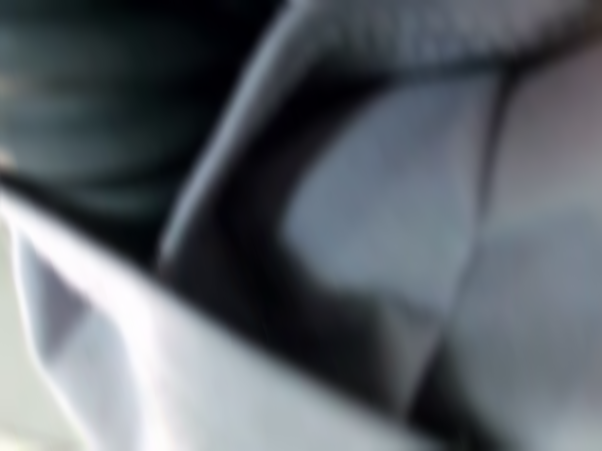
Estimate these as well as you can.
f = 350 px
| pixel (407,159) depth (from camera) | 6 cm |
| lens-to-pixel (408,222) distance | 6 cm |
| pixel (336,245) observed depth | 6 cm |
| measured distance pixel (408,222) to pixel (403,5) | 4 cm |
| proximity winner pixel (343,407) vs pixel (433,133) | pixel (343,407) |
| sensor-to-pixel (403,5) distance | 6 cm |
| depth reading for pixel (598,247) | 5 cm |
